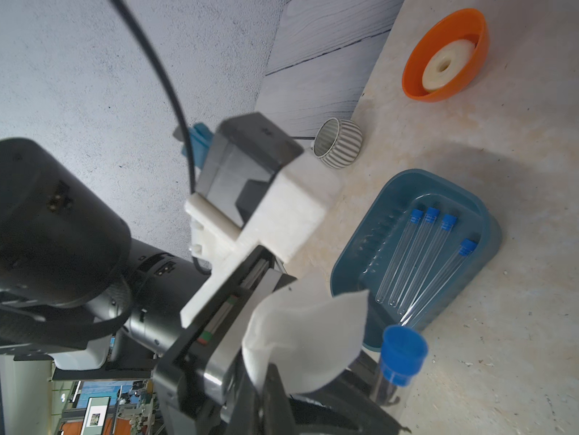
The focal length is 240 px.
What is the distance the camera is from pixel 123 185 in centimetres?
50.5

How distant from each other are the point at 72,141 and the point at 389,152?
615mm

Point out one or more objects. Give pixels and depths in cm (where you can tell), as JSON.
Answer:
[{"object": "wipe", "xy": [307, 336]}, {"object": "tray", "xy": [347, 260], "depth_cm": 45.4}]

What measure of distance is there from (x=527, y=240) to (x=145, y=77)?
62.4 centimetres

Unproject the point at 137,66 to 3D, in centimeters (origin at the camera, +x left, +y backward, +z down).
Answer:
(28.5, -43.8, -26.1)

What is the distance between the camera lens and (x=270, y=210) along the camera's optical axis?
8.0 cm

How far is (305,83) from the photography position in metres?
0.568

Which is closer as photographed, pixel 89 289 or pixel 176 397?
pixel 176 397

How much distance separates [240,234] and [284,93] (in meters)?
0.541

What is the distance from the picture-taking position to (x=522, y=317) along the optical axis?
295mm

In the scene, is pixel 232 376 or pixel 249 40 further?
pixel 249 40

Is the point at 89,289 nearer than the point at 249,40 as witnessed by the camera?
Yes

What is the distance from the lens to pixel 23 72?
1.233 ft

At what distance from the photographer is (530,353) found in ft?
0.932

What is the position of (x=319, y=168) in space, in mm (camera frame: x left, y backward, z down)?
(-10, -89, -16)

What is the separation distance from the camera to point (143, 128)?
1.575 feet

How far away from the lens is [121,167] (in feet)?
1.614

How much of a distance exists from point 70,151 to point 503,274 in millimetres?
725
